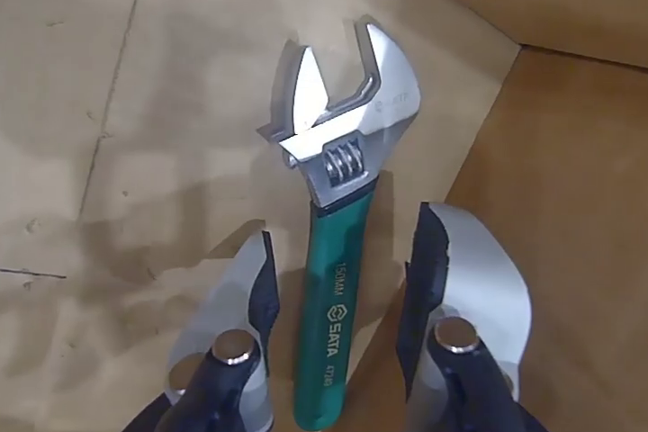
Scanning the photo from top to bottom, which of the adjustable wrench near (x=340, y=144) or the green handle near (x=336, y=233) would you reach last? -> the green handle
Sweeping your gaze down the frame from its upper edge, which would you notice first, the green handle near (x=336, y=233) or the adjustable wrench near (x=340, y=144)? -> the adjustable wrench
